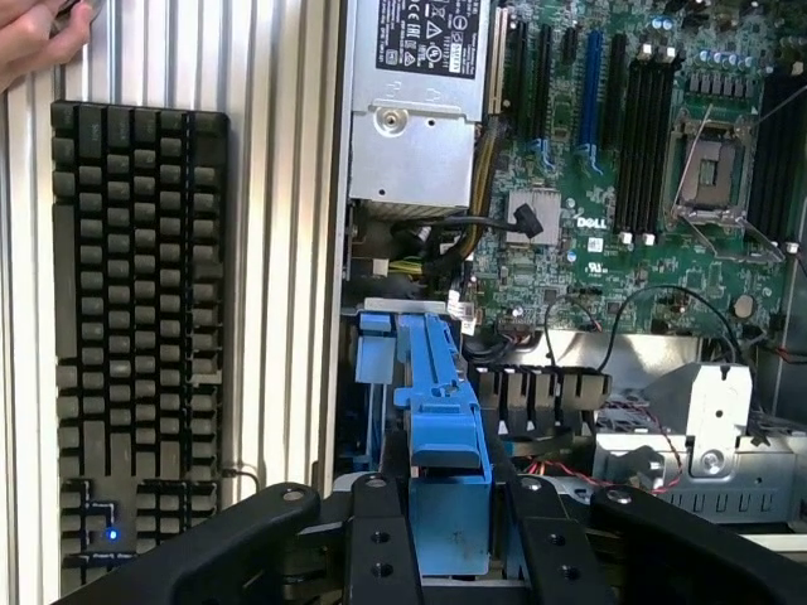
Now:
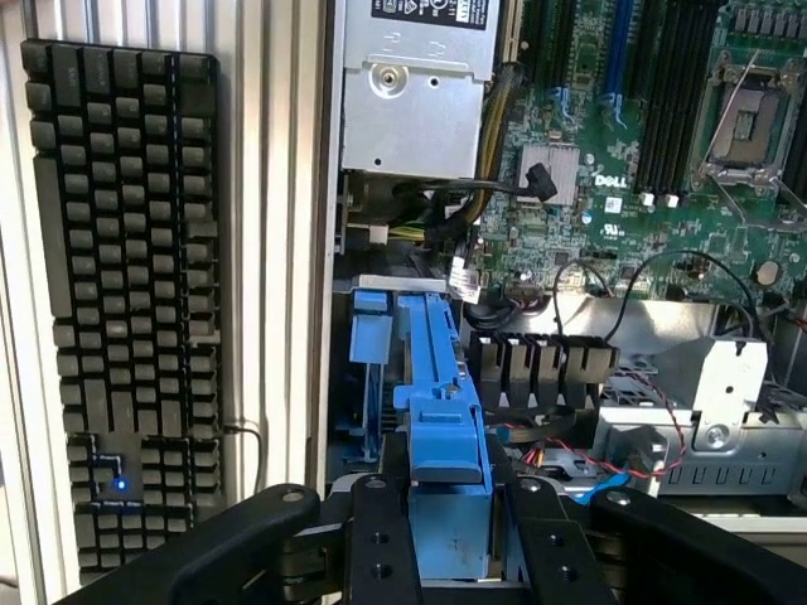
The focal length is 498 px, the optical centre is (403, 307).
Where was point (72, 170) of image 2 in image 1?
[88, 216]
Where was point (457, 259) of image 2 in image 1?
[452, 292]
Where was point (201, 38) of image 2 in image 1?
[214, 99]
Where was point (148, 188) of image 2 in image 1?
[159, 231]
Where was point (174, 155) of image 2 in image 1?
[185, 202]
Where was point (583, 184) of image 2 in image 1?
[566, 226]
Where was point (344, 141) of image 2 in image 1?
[352, 174]
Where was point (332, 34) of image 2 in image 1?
[341, 82]
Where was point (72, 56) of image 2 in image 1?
[97, 114]
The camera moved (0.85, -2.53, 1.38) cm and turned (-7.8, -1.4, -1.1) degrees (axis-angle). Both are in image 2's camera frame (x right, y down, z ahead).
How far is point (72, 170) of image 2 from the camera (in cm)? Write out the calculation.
In image 1: (88, 216)
Lens distortion: small
With the camera's turn undone = (88, 216) rotated by (7.8, 1.4, 1.1) degrees = (96, 140)
Shift in y = 140 - 170 = -30 px
Pixels from centre = 140 - 307 = -167 px
Depth = (focal length * move down - pixels from centre * move ahead) / shift = (498 * (-2.53) - (-167) * 1.38) / (-30) = (-1259.94 - (-230.46)) / (-30) = -1029.48 / (-30) = 34.3 cm
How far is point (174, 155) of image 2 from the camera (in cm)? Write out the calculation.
In image 1: (185, 202)
Lens distortion: small
With the camera's turn undone = (185, 202) rotated by (7.8, 1.4, 1.1) degrees = (194, 126)
Shift in y = 126 - 155 = -29 px
Pixels from centre = 126 - 307 = -181 px
Depth = (focal length * move down - pixels from centre * move ahead) / shift = (498 * (-2.53) - (-181) * 1.38) / (-29) = (-1259.94 - (-249.78)) / (-29) = -1010.16 / (-29) = 34.8 cm
